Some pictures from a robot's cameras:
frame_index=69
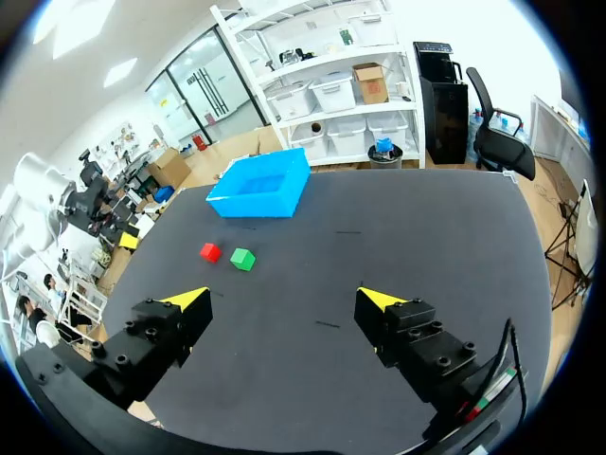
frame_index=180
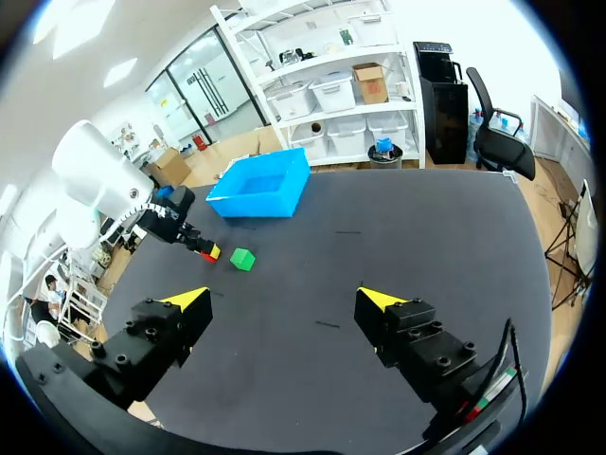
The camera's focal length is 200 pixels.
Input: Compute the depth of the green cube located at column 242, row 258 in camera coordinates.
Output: 35.1 cm
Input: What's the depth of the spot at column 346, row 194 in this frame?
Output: 40.2 cm
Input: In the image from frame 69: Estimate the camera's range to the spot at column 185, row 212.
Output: 63.6 cm
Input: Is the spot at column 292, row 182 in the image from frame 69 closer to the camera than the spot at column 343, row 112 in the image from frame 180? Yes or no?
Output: Yes
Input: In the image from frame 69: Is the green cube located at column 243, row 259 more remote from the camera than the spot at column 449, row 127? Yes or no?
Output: No
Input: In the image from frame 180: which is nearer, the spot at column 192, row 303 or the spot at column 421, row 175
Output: The spot at column 192, row 303
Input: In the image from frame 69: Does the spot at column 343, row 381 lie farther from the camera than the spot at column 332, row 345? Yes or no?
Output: No
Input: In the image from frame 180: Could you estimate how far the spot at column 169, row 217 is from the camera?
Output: 29.7 cm
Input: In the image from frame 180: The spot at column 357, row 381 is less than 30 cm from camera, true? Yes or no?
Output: Yes
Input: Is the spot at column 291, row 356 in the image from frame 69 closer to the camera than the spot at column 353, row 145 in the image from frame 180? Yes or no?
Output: Yes
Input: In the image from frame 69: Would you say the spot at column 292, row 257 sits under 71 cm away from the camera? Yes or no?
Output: Yes
